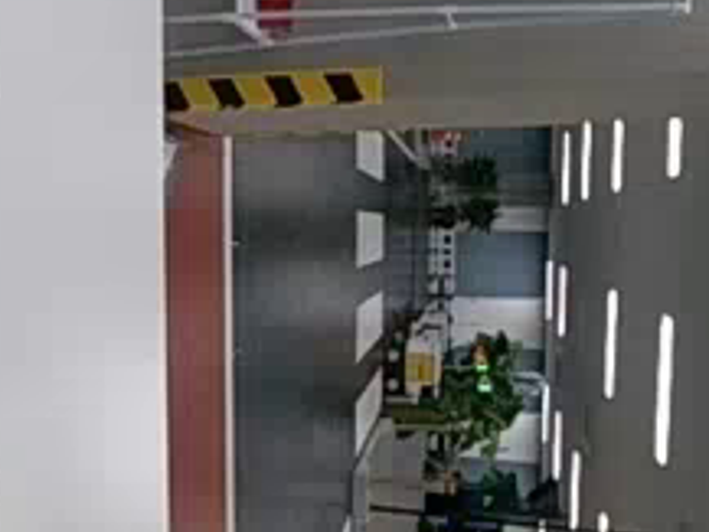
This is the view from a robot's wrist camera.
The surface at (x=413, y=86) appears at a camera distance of 2.15 m.
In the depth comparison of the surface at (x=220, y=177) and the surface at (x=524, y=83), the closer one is the surface at (x=524, y=83).
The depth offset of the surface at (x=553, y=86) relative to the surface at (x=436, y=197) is -9.38 m.
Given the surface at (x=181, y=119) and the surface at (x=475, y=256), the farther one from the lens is the surface at (x=475, y=256).
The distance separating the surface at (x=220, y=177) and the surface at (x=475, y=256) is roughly 8.58 m.
